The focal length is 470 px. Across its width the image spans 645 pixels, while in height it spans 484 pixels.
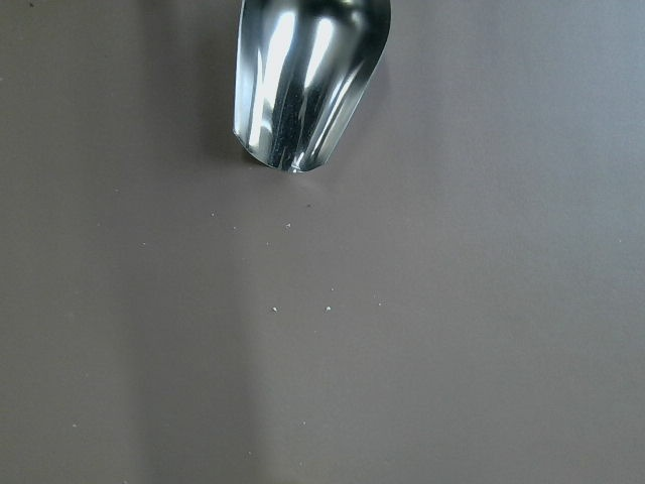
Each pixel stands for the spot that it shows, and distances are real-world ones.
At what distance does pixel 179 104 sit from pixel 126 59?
0.050 m

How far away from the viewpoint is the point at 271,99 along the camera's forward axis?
321mm

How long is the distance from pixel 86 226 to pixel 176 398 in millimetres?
143

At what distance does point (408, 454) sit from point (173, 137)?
0.291 metres

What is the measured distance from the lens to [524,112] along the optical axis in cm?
34.1

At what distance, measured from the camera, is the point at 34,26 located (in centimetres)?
33.6

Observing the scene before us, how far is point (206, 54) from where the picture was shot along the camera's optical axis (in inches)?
13.29

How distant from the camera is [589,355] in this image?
13.63 inches

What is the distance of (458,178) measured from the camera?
0.342m

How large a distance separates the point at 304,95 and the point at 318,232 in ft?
0.318

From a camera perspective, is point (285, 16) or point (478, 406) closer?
point (285, 16)

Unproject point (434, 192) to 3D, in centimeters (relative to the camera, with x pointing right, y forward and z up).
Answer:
(8.2, 34.2, 3.6)

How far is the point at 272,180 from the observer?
1.118 ft

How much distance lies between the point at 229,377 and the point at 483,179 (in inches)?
9.33

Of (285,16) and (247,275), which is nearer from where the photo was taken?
(285,16)

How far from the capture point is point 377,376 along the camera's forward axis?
34.6cm

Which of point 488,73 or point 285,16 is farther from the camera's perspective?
point 488,73

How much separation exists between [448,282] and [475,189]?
0.235 feet

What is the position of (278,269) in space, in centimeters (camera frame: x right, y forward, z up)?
(-3.3, 34.3, -2.2)

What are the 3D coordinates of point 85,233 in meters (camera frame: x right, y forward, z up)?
(-0.175, 0.341, 0.005)

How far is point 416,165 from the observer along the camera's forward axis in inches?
13.43
